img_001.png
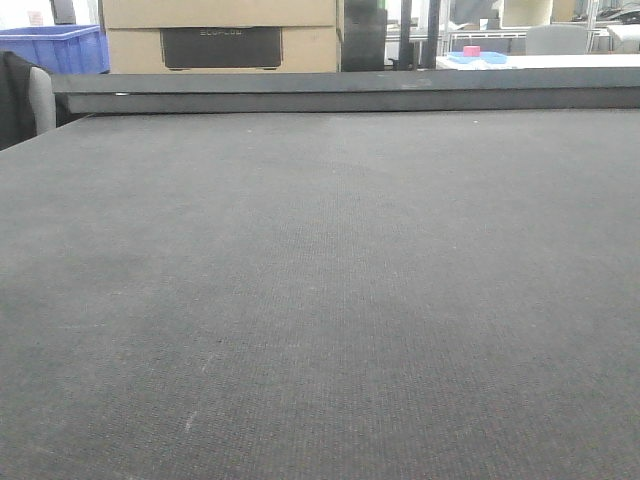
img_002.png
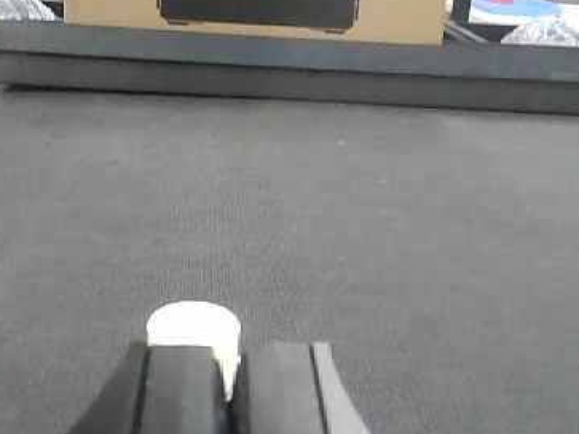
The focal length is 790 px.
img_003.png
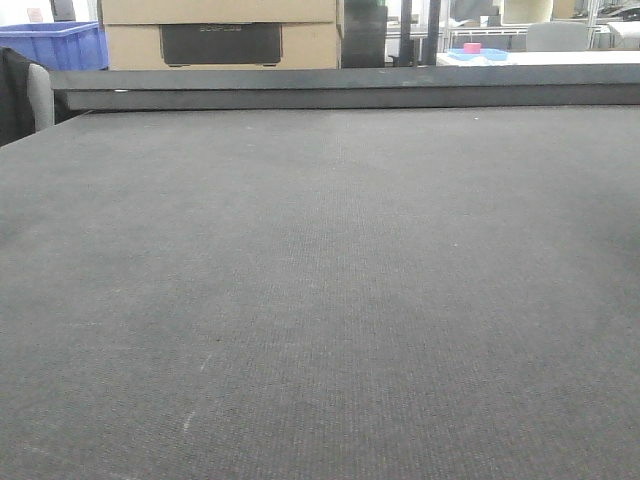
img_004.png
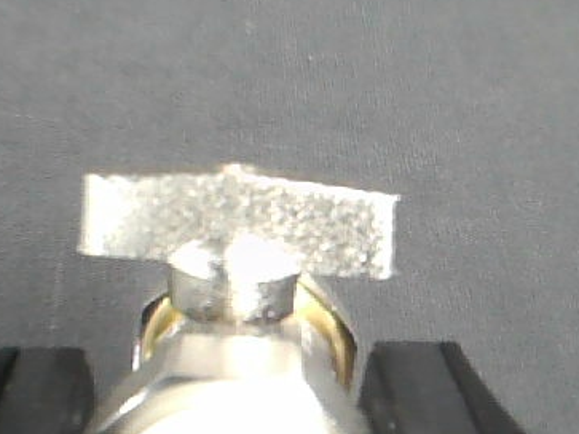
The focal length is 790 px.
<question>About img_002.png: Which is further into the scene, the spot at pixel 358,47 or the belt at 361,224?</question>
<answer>The spot at pixel 358,47.</answer>
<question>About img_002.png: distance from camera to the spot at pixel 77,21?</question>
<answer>94.4cm.</answer>
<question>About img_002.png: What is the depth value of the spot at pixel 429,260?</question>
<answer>56.0cm.</answer>
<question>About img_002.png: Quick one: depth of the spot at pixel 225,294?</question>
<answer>49.3cm.</answer>
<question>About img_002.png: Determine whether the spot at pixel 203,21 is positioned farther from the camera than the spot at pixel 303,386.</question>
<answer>Yes.</answer>
